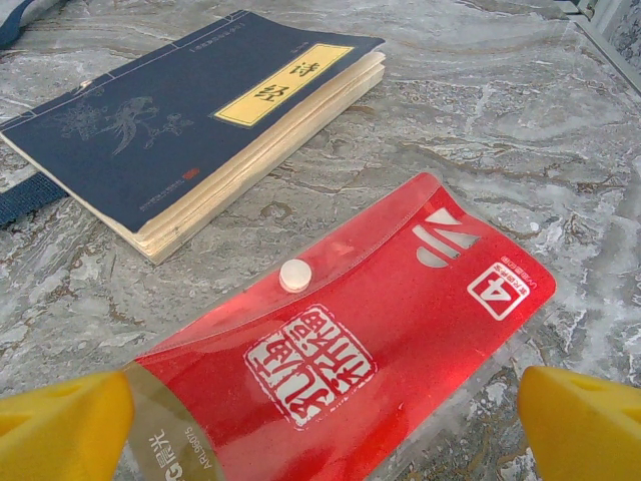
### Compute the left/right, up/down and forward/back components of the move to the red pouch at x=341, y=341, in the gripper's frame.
0.006 m right, 0.021 m down, 0.043 m forward

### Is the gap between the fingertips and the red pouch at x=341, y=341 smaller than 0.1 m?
Yes

